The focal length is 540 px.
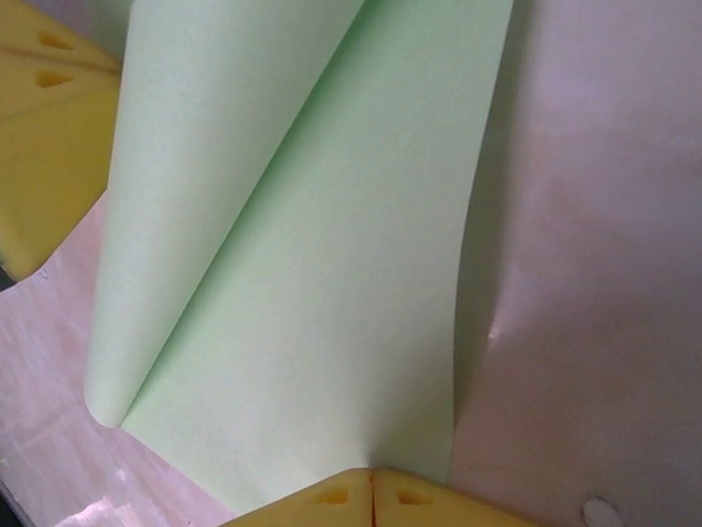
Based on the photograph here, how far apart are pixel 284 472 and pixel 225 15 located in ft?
0.28

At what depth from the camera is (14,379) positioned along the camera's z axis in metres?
0.24

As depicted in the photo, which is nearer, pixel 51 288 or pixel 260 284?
pixel 260 284

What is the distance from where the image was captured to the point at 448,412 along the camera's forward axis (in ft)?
0.25

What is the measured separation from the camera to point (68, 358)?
7.29 inches

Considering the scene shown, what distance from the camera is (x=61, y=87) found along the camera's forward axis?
0.316ft

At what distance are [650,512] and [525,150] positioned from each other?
1.75 inches

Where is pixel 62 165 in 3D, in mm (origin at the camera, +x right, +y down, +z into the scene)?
(-51, -17, 97)

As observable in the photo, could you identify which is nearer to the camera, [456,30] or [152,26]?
[456,30]

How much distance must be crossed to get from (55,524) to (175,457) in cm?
18.0

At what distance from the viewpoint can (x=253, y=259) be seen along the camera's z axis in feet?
0.32

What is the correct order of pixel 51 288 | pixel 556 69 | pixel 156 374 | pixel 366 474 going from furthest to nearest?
pixel 51 288, pixel 156 374, pixel 366 474, pixel 556 69

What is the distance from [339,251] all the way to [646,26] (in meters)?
0.05

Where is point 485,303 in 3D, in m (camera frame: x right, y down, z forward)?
(0.017, 0.005, 0.069)

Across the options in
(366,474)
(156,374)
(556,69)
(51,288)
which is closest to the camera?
(556,69)

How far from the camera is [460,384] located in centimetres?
7.5

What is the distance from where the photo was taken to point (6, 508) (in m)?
0.34

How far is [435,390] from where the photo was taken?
0.08 meters

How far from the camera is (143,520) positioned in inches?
6.93

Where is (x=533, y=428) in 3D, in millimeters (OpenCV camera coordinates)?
(24, 21, 68)

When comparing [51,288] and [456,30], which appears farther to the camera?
[51,288]

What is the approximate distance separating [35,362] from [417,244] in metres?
0.20
